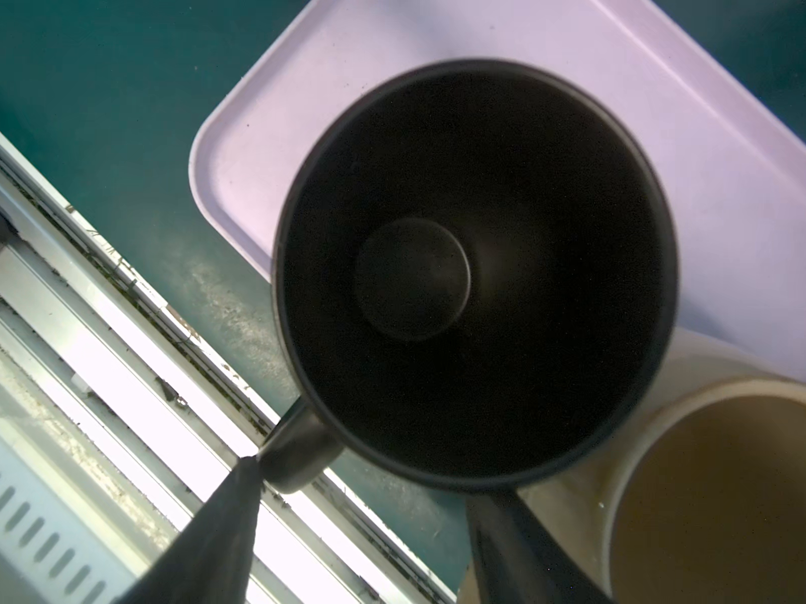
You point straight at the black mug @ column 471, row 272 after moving 5.6 cm to the right and 2.0 cm up.
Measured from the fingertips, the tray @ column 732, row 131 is 25.1 cm away.
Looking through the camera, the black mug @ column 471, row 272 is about 15.6 cm away.
